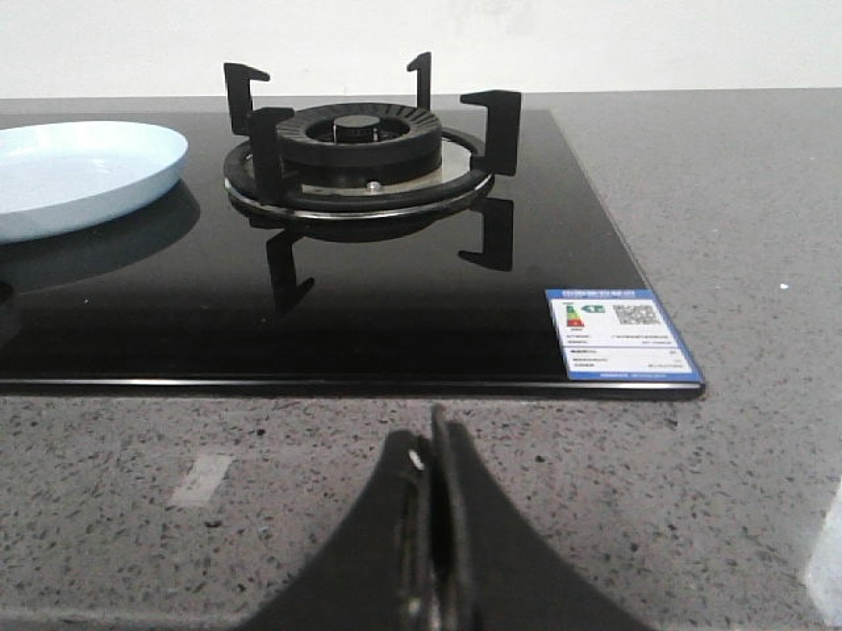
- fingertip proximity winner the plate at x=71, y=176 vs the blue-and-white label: The blue-and-white label.
